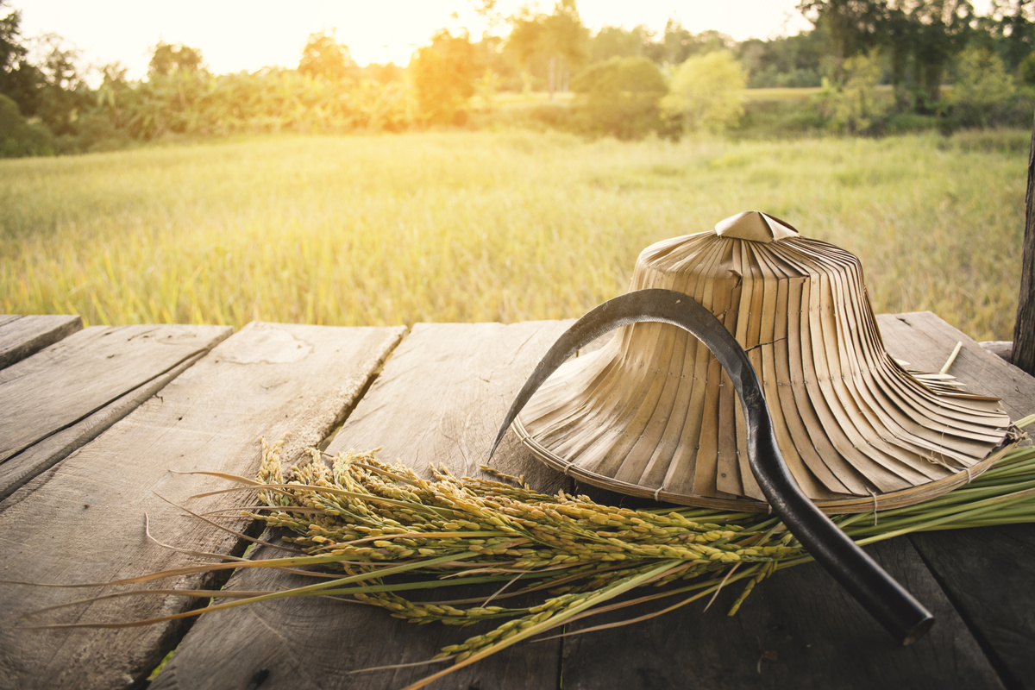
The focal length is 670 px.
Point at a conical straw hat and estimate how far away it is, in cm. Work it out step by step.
Pixel: (797, 368)
Edges: (557, 373), (1008, 418)
Size in the image = sqrt((1008 - 557)^2 + (418 - 373)^2) = 453 px
Actual size ≈ 35.5 cm
Distance = focal length * actual size / size in the image = 670 * 35.5 / 453 = 52.5 cm
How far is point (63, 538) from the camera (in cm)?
55.9
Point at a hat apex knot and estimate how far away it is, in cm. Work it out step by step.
Pixel: (755, 228)
Edges: (715, 224), (797, 231)
Size in the image = sqrt((797 - 715)^2 + (231 - 224)^2) = 82 px
Actual size ≈ 6.7 cm
Distance = focal length * actual size / size in the image = 670 * 6.7 / 82 = 54.7 cm
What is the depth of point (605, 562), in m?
0.475
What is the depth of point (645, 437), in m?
0.531
